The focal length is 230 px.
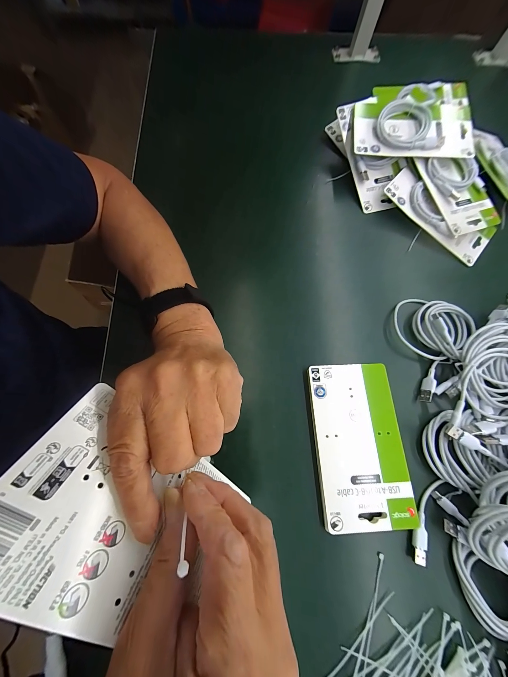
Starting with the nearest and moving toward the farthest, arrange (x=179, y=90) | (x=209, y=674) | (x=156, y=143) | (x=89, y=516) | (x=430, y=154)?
(x=209, y=674) → (x=89, y=516) → (x=430, y=154) → (x=156, y=143) → (x=179, y=90)

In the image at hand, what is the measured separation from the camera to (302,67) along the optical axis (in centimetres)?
54.8

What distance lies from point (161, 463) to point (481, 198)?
54.4 centimetres

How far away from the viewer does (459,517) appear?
25.3 cm

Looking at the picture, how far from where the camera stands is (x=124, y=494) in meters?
0.125

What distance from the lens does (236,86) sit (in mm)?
584

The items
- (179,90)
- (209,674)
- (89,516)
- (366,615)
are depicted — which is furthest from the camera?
(179,90)

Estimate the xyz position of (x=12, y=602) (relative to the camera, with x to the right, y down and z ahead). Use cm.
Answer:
(-10.1, 11.1, 9.2)

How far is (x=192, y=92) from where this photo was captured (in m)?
0.651

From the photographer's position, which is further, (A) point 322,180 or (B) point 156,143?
(B) point 156,143

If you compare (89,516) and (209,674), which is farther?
(89,516)

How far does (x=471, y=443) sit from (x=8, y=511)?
37.9 cm

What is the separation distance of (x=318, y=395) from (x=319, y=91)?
671 millimetres

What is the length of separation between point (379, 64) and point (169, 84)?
53.3 centimetres

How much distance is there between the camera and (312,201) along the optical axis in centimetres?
39.0

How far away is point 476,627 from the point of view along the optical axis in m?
0.228

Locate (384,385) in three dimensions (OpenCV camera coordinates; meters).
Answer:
(0.162, 0.061, 0.295)

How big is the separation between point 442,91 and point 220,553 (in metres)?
0.722

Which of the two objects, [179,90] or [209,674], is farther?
[179,90]

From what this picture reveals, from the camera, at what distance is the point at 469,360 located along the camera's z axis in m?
0.282

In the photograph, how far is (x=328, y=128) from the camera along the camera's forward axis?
1.387ft

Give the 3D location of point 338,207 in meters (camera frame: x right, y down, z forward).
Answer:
(0.139, -0.215, 0.395)

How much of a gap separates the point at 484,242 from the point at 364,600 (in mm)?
500
